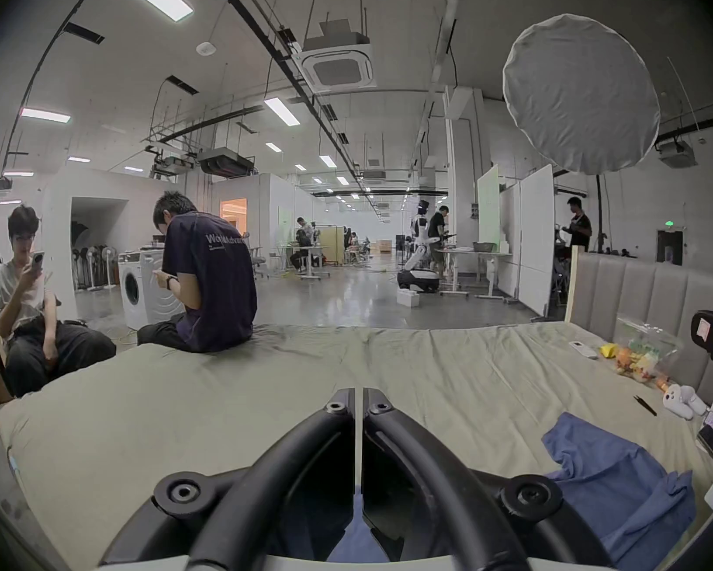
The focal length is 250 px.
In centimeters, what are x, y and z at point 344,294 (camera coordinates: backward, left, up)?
(-411.4, 20.6, -14.2)

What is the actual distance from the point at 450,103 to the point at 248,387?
5.040 meters

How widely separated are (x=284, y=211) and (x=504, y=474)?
25.180 feet

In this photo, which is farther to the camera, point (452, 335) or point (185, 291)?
point (452, 335)

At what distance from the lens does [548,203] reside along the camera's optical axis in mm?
2147

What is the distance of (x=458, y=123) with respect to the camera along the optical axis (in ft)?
16.580

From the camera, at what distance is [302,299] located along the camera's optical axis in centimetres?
383.0

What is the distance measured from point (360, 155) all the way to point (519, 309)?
257.06 inches

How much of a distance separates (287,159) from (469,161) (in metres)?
5.414

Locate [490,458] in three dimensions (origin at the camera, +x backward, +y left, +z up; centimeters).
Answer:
(-33.6, -24.0, -31.3)

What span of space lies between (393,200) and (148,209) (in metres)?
7.007

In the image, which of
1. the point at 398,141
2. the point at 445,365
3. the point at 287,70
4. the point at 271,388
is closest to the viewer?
the point at 271,388

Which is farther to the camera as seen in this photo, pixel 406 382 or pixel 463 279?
pixel 463 279

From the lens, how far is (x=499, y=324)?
2415mm

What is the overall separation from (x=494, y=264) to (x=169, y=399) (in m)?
4.513

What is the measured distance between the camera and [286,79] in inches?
140.89

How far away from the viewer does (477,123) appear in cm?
495.3

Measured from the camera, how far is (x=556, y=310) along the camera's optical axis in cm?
272.7

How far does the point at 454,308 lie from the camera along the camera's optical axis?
3.096 metres

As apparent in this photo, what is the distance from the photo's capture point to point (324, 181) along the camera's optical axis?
7.350 metres

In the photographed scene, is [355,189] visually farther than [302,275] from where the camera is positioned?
Yes

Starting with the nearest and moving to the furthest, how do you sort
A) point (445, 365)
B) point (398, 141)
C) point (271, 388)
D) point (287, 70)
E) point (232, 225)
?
point (271, 388) < point (445, 365) < point (232, 225) < point (287, 70) < point (398, 141)

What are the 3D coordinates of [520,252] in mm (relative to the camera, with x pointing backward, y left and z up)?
(-3028, -2338, 457)
